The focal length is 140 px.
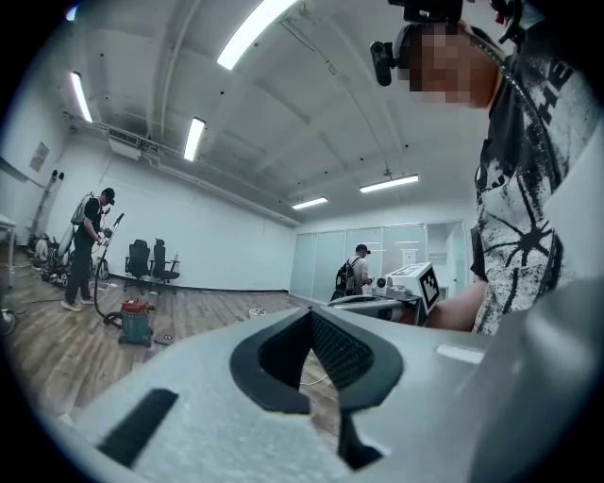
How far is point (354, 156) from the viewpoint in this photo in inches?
123.50

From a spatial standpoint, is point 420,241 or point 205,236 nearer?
point 420,241

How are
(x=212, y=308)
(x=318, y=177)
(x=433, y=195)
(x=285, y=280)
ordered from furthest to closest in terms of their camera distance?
(x=285, y=280) → (x=318, y=177) → (x=433, y=195) → (x=212, y=308)

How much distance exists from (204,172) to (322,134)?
133.56 inches

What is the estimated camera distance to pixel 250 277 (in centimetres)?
449.9

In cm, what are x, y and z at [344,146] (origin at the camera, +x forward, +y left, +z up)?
(292.9, -86.9, 215.9)

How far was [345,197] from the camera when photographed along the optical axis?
4.721m

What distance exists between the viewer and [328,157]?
3323 millimetres

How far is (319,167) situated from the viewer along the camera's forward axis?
374.3cm

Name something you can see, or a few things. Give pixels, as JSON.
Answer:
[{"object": "vacuum cleaner", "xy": [134, 323]}]

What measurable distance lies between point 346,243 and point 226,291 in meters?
3.992

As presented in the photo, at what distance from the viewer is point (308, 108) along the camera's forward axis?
7.048 feet

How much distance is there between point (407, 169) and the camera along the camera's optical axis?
116.37 inches

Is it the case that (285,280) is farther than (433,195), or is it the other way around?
(285,280)

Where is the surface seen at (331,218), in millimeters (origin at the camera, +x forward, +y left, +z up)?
(4929, -847, 723)

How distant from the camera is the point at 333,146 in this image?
9.821 ft

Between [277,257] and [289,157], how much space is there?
3498 mm

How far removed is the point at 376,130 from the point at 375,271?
132.04 inches
